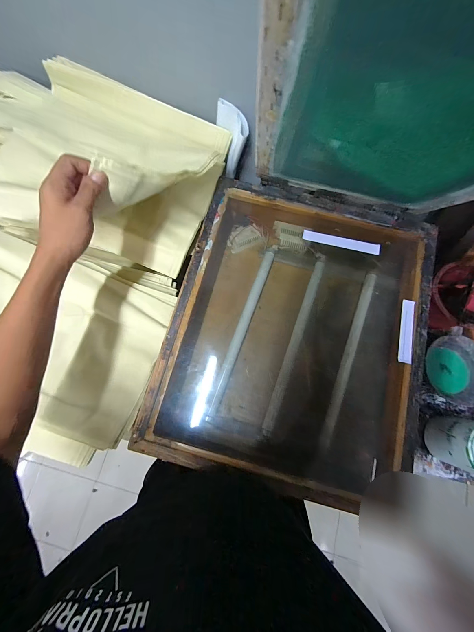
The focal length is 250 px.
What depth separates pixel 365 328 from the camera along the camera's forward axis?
62.6 centimetres

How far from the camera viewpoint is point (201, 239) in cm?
53.6

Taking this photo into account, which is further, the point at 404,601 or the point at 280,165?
the point at 404,601

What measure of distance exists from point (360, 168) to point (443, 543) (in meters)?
1.474

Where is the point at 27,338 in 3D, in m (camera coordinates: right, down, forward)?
(-0.252, 0.027, 0.297)

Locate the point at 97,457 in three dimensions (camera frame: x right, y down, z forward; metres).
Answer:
(-0.697, 0.712, 1.242)

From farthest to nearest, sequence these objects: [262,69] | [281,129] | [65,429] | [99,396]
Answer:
[99,396] > [65,429] > [281,129] > [262,69]

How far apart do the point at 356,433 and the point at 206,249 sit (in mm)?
528

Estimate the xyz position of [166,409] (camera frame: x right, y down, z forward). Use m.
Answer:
(-0.161, 0.214, 0.567)

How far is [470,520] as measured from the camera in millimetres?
921

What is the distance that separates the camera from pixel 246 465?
43.7cm

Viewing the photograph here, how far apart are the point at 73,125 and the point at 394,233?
28.84 inches

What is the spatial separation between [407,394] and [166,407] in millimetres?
496

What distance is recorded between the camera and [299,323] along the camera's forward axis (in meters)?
0.588

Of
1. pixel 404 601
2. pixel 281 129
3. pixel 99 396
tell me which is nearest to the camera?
pixel 281 129

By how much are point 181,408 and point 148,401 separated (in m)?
0.130

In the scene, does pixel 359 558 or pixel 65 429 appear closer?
pixel 65 429

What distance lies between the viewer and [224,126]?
22.04 inches

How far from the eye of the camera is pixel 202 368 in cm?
61.6

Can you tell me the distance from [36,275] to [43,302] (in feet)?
0.110

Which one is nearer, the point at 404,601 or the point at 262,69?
the point at 262,69

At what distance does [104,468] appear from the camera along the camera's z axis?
4.018 feet

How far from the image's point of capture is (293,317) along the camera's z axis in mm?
600
